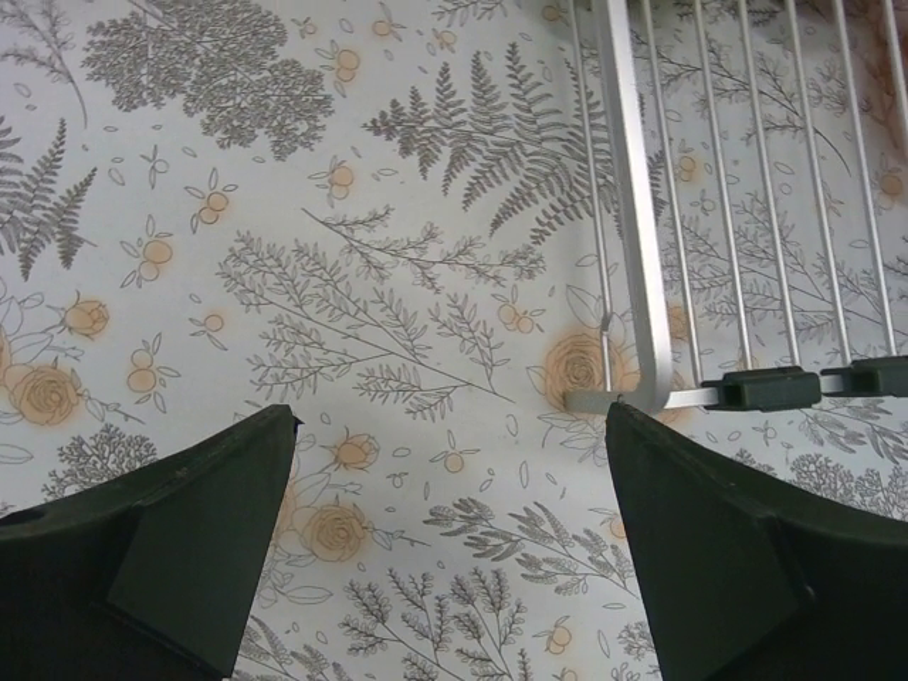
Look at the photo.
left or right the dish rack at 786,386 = Right.
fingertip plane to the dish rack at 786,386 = 3.3 centimetres.
